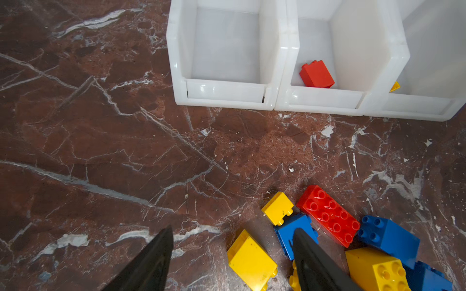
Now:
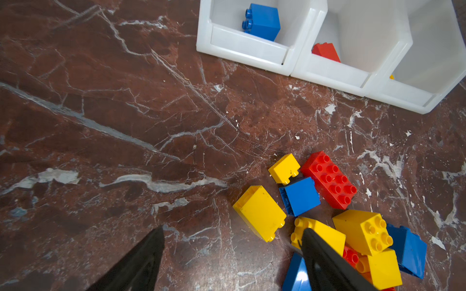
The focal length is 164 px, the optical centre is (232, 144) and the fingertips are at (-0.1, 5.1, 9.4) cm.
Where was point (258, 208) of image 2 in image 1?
[247, 261]
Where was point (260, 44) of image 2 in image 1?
[237, 88]
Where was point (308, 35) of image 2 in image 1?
[283, 71]
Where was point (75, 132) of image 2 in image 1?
[83, 198]
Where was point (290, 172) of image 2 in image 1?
[283, 213]
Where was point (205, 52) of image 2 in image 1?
[185, 104]
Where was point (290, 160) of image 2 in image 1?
[282, 200]
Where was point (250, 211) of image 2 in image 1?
[239, 265]
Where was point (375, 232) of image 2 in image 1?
[390, 279]
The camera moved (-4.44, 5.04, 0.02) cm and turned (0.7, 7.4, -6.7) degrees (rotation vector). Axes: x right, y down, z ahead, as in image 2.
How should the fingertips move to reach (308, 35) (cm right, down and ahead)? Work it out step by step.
Match in image 1: (283, 71)
Lens distortion: small
Corrected for the turn = (283, 71) rotated by (-0.7, -7.4, 6.7) degrees = (268, 81)
Disparity in y = 81 - 35 = 46 px
Pixels from centre = 81 - 144 = -63 px
Depth = (focal length * move down - pixels from centre * move ahead) / disparity = (164 * 5.04 - (-63) * 0.02) / 46 = (826.56 - (-1.26)) / 46 = 827.82 / 46 = 18.0 cm
Right of the camera ≈ 8.3 cm
Down from the camera ≈ -11.2 cm
Offset = (right, down, depth) - fingertips = (8.3, -11.2, 18.0) - (-0.1, 5.1, 9.4) = (8.4, -16.3, 8.6) cm
Between the fingers? no
